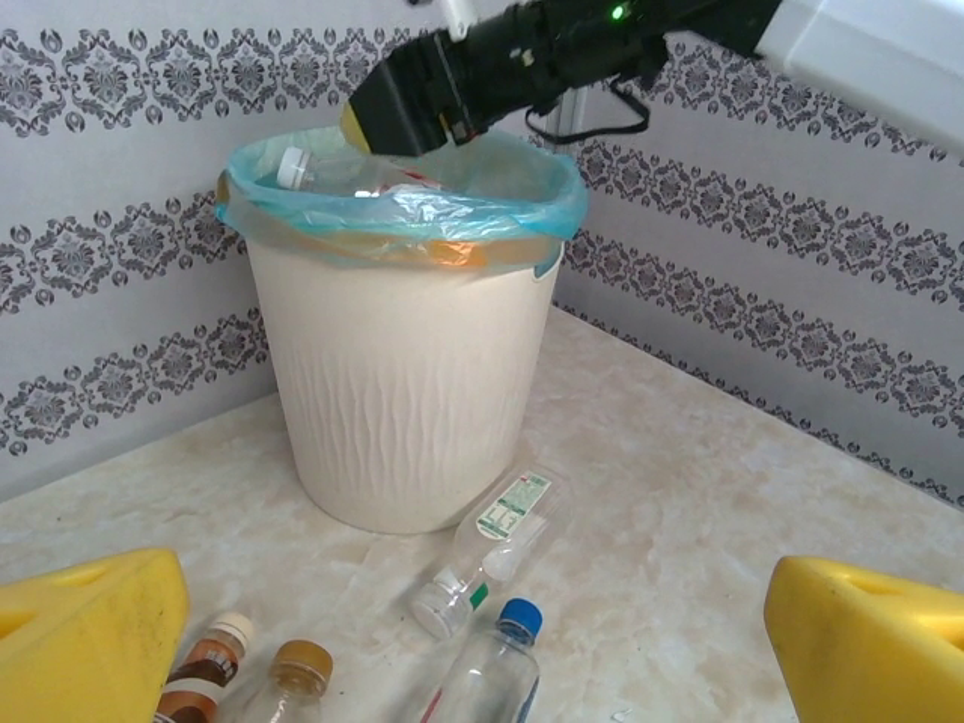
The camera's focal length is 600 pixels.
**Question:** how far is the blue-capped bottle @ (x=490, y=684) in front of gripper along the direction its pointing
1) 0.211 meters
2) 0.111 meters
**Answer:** 1

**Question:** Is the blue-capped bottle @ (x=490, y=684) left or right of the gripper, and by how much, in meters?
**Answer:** right 0.011 meters

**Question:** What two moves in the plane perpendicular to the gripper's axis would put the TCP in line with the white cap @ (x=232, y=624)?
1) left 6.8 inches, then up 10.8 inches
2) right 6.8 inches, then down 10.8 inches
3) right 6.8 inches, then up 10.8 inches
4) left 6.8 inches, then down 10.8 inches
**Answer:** 4

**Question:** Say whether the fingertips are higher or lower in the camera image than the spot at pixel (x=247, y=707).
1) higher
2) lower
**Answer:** 1

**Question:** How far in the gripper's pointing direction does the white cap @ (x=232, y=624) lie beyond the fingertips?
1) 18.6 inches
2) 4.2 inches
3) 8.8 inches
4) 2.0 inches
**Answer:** 3

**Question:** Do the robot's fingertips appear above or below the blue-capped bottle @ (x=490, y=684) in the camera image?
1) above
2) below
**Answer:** 1

